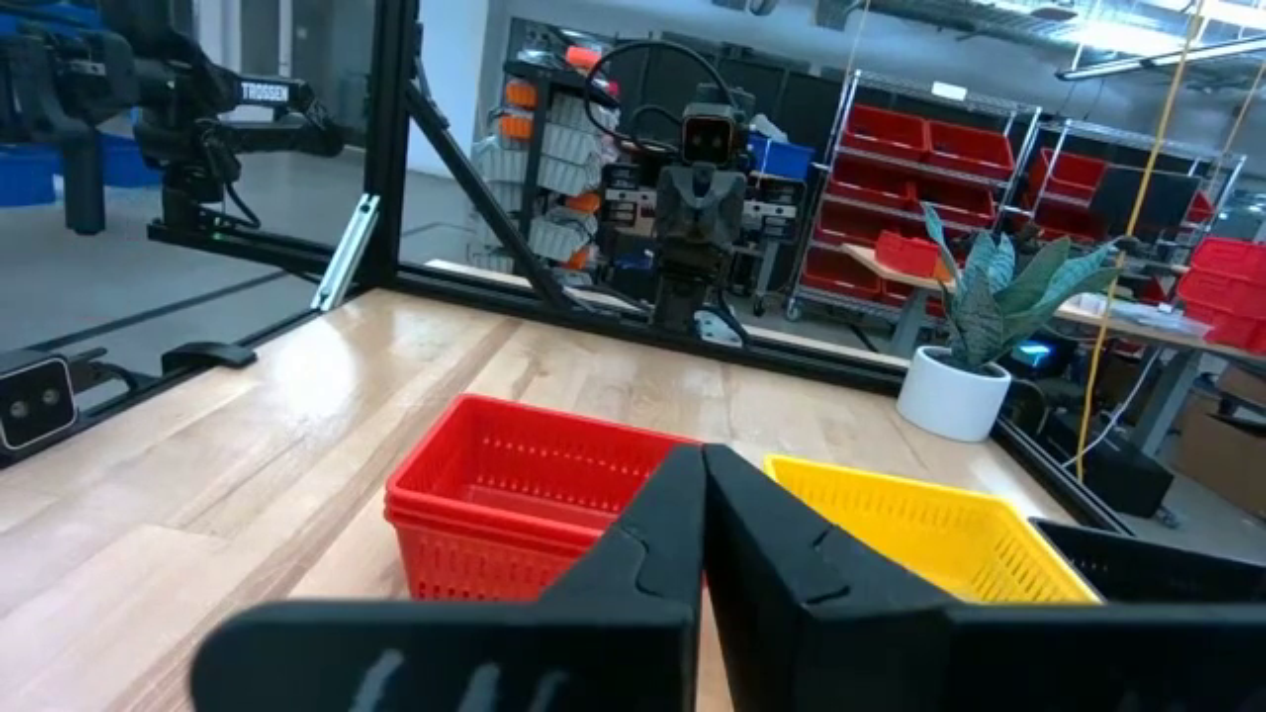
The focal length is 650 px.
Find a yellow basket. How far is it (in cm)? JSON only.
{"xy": [952, 533], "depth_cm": 37.8}
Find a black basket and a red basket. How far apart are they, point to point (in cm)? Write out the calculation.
Black basket: pixel (1140, 572), depth ≈ 38.2 cm
Red basket: pixel (970, 149), depth ≈ 354.1 cm
Offset across the image ≈ 199.0 cm
Depth offset = 354.1 - 38.2 = 315.9 cm
Distance = √(offset across the image² + depth offset²) = √(199.0² + 315.9²) = 373.4 cm
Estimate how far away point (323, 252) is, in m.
0.78
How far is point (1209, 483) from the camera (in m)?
2.89
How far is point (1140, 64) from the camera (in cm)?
365.5
